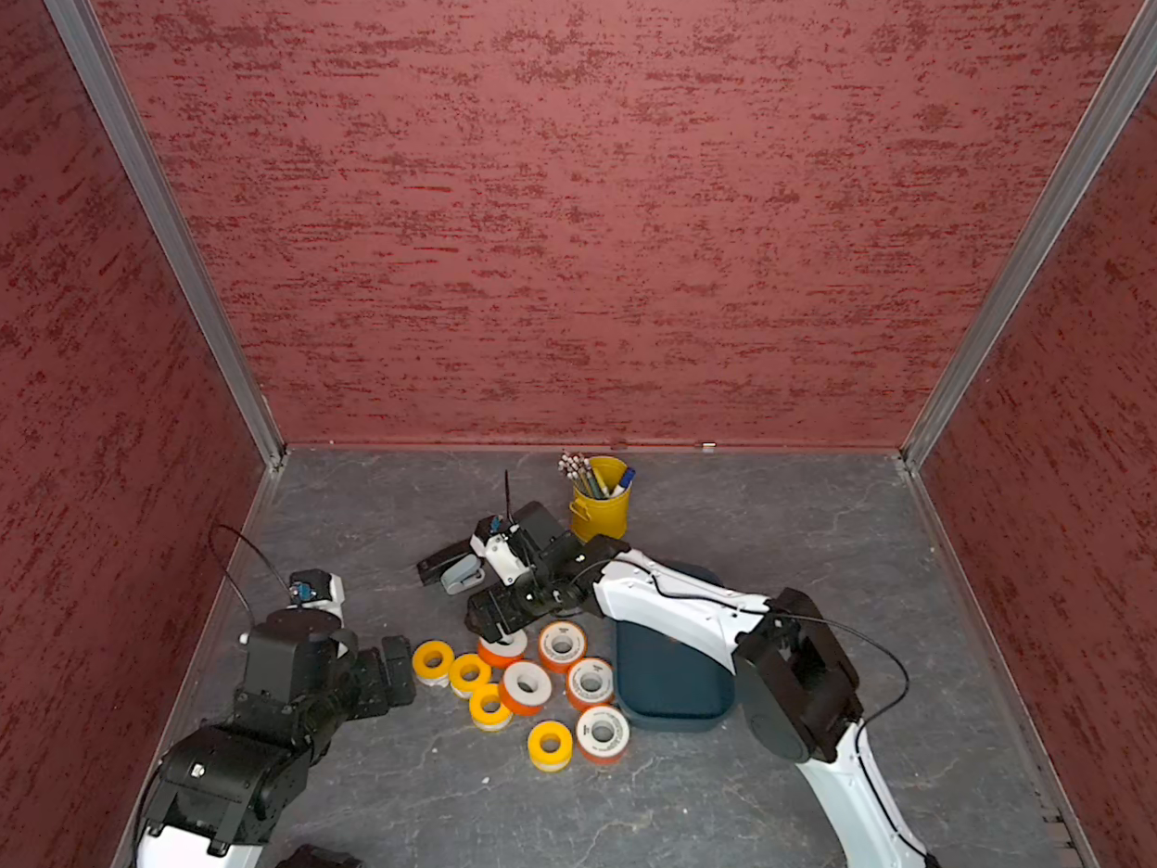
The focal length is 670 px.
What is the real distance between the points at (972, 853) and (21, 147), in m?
1.323
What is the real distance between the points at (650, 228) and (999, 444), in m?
0.636
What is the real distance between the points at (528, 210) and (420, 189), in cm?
14.6
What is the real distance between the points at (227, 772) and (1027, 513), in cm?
105.6
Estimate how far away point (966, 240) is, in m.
0.959
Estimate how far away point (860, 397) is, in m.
1.187
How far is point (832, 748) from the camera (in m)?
0.592
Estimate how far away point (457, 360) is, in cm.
111.8
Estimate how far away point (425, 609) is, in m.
1.020
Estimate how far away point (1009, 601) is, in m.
1.025
